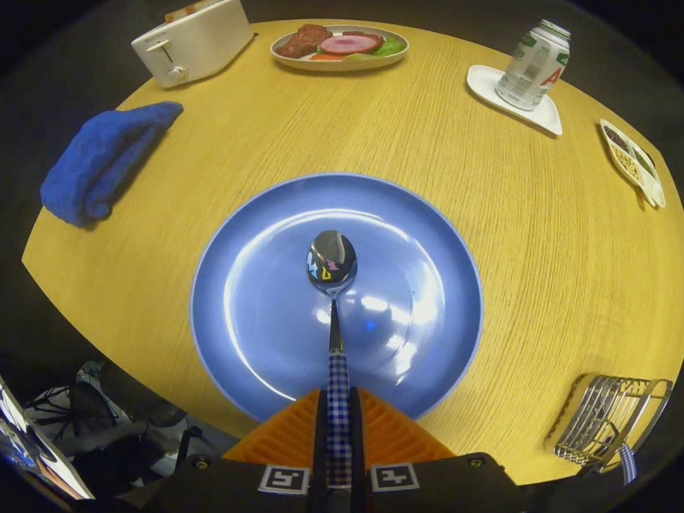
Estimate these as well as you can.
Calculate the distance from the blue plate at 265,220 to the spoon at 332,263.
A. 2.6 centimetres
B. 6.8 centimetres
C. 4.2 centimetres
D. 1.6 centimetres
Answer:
B
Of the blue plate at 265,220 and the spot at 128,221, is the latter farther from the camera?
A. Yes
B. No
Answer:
A
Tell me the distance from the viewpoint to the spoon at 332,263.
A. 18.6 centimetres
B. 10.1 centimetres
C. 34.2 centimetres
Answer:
A
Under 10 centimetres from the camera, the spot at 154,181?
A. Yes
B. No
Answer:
B
